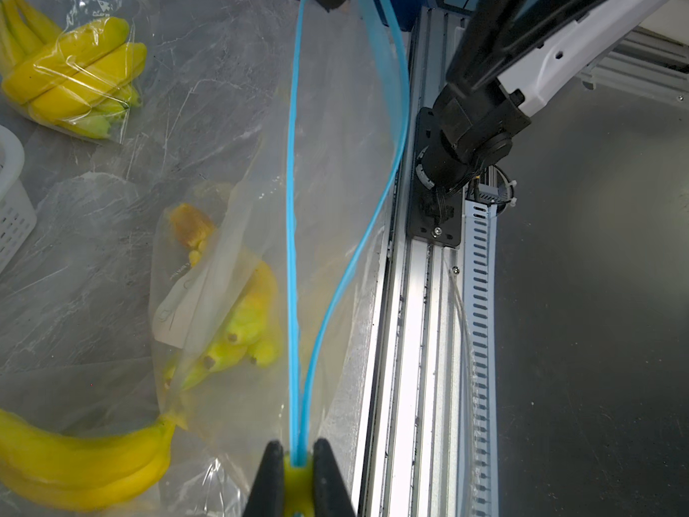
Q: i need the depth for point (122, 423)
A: 299 mm, roughly.
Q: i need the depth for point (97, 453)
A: 226 mm, roughly.
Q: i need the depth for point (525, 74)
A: 337 mm, roughly.
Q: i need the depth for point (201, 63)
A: 465 mm, roughly.
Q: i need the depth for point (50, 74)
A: 317 mm, roughly.
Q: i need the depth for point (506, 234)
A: 491 mm, roughly.
